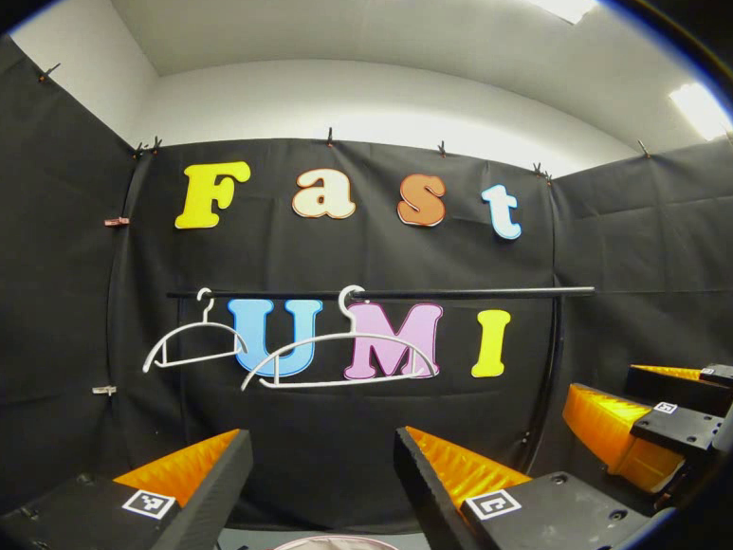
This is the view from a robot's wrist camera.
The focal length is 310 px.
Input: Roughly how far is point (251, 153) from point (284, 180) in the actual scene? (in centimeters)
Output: 22.3 cm.
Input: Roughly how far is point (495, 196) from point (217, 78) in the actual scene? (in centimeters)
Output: 202.8 cm.
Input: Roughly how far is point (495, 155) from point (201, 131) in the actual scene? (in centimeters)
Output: 169.4 cm.
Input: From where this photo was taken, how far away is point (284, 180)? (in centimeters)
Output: 113.3 cm.
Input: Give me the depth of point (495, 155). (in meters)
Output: 1.412 m.
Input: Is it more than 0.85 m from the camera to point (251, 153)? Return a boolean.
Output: True
